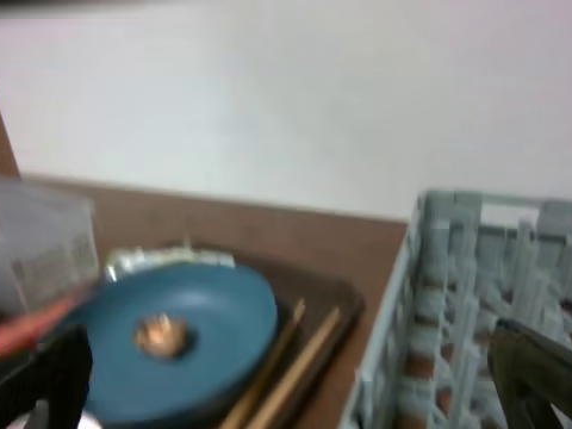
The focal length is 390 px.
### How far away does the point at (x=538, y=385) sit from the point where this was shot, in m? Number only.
0.07

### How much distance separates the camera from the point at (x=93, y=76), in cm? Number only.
77

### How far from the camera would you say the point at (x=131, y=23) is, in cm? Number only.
69

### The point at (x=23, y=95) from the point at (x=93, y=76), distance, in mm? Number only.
232

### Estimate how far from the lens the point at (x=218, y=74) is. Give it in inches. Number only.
26

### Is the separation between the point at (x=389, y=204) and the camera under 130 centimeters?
Yes.

